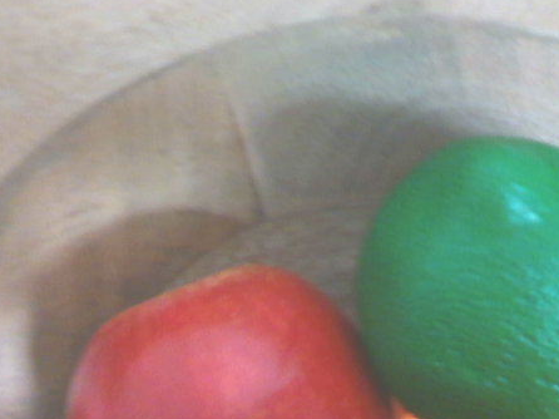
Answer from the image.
Give a pixel on the red apple, and its distance along the optical axis in centimeters. (Use "n/a" if it's out of view.) (228, 387), 16.5 cm
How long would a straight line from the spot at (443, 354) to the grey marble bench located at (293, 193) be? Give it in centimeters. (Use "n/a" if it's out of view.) n/a
How much distance separates the camera from the green lime located at (504, 284)? Give it in centimeters. (Use "n/a" if it's out of view.) ~15.6 cm
